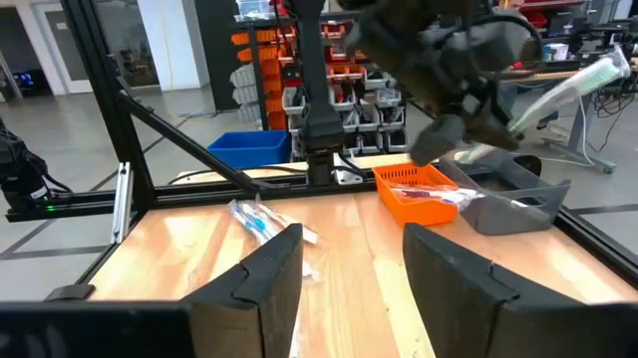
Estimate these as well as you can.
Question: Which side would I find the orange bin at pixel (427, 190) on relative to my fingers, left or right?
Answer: Should be right.

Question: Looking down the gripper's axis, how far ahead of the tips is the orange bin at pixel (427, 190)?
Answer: I'd say 15.2 in.

